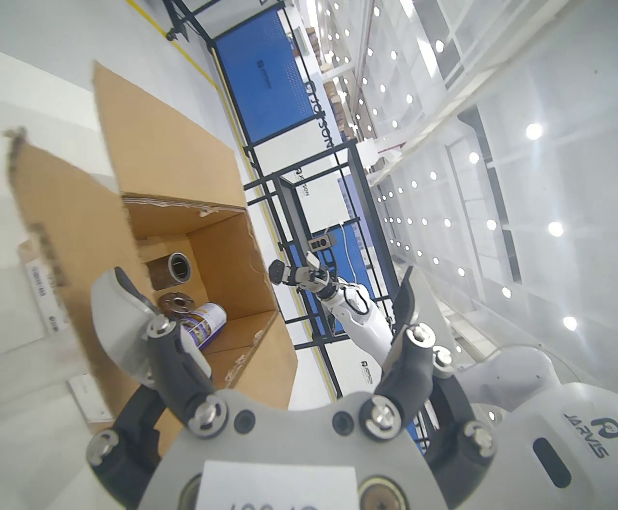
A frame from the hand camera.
What distance is pixel (374, 220) from the camera at? Report lengths in centimeters.

93.3

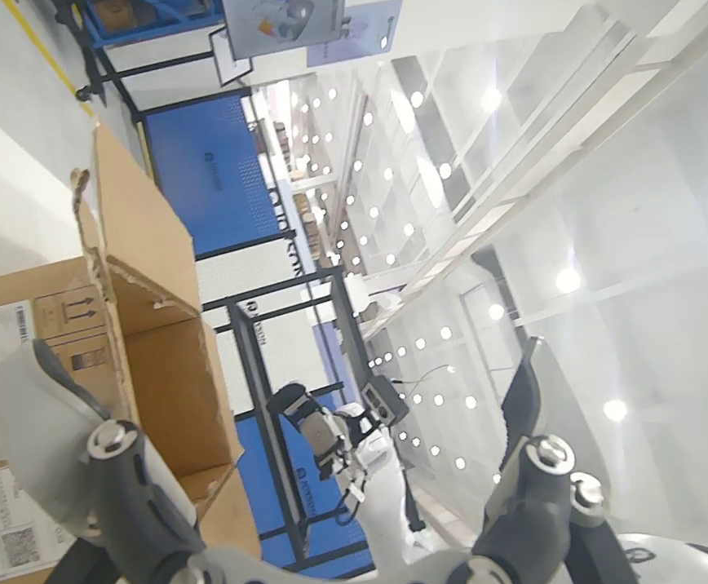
What distance is pixel (647, 143) from the camera at? Report lengths in centimeters.

482.7

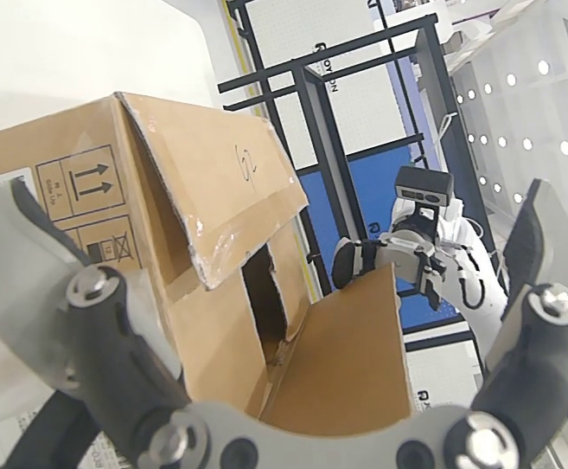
What distance is pixel (88, 75) from the camera at? Report lengths in centimeters.

45.4

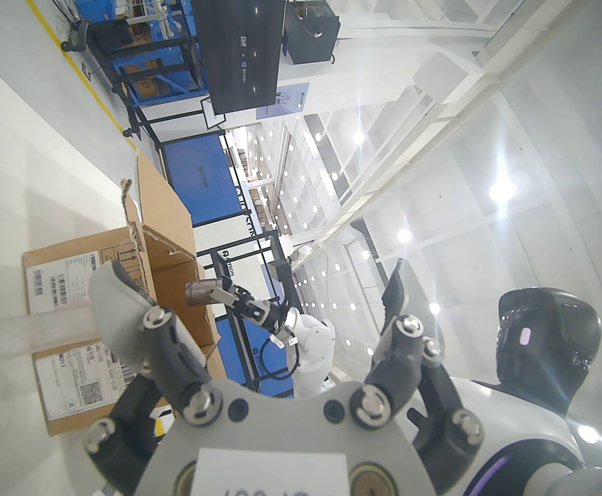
What distance is pixel (68, 231) from the camera at? Report lengths in centimeters.

37.0

